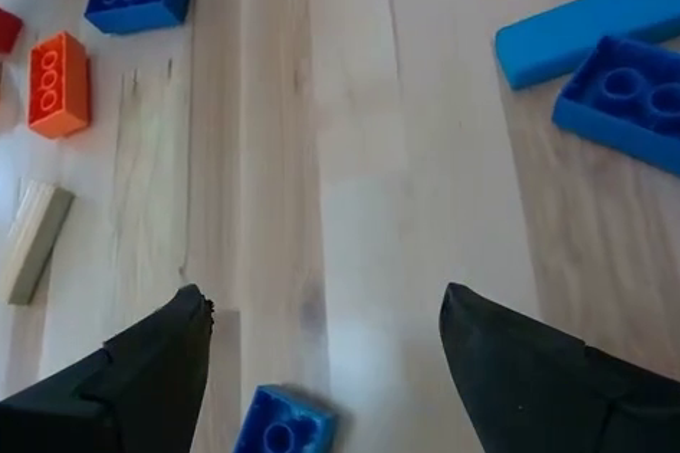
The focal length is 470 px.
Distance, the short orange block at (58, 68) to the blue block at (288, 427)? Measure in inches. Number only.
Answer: 10.5
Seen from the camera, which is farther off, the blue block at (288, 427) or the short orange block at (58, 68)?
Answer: short orange block
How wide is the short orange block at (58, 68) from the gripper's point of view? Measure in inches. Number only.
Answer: 1.6
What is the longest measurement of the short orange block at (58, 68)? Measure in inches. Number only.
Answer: 2.8
